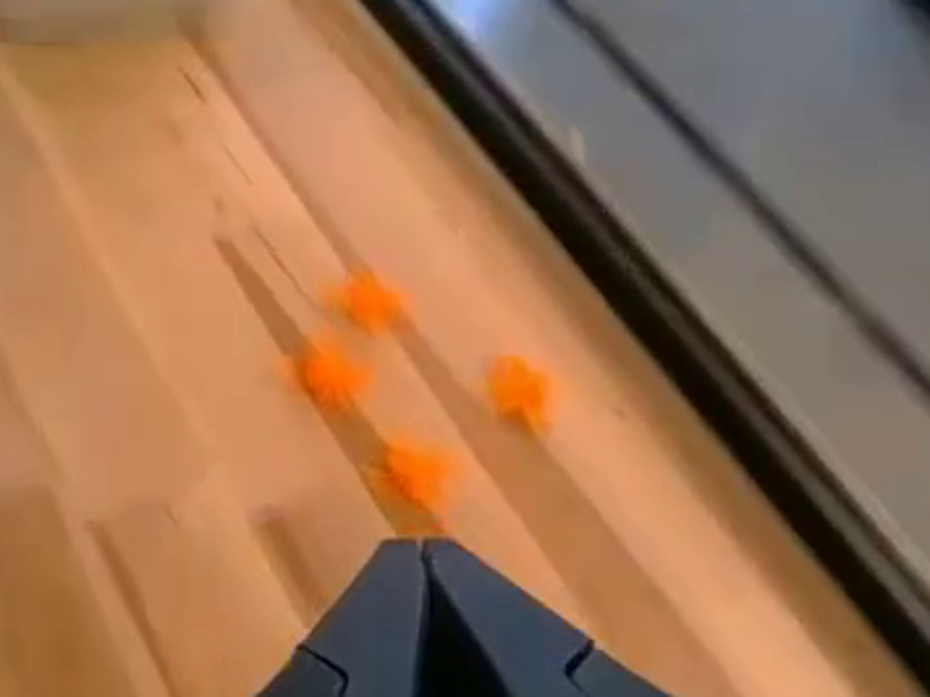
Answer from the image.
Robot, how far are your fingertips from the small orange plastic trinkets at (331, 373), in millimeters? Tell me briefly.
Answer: Distance is 215 millimetres.
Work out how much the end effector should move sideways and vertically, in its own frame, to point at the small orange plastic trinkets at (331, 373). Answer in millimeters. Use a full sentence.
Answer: Move the gripper 17 millimetres to the left and 36 millimetres down.
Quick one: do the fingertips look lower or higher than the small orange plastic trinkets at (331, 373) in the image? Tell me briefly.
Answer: The fingertips are lower in the image.
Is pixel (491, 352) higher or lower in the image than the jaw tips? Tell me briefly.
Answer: Pixel (491, 352) is higher in the image.
